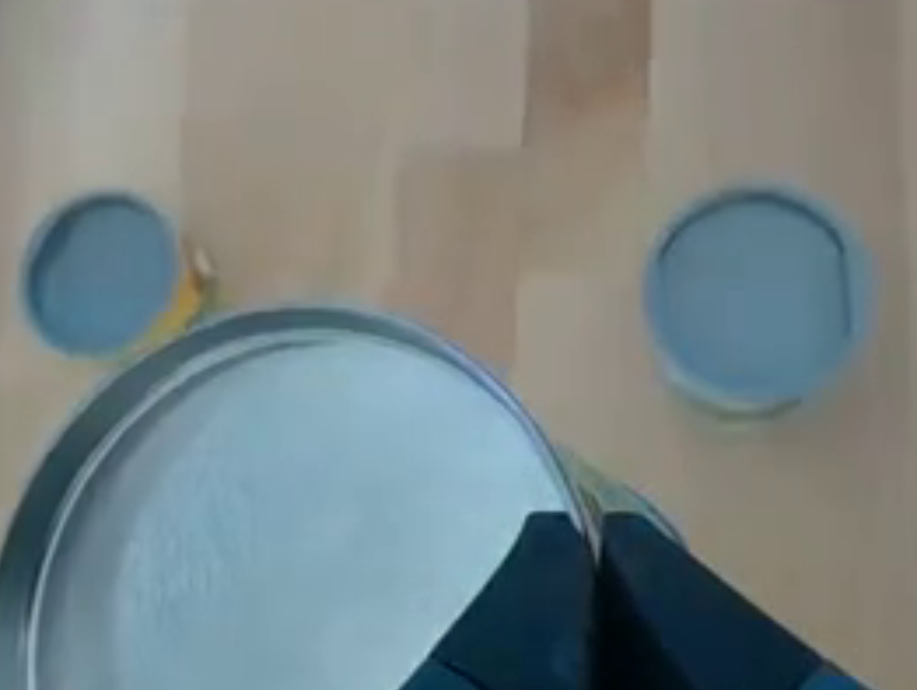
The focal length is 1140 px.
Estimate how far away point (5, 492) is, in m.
0.450
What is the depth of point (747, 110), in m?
0.428
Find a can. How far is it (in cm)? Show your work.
Position in the image: (120, 278)
Opposite edges: (48, 342), (169, 221)
Size in the image = √((169 - 48)² + (342 - 221)²) = 171 px
Physical size ≈ 6.5 cm
Depth = focal length × physical size / size in the image = 1140 × 6.5 / 171 = 43.3 cm
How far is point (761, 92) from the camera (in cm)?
42.8
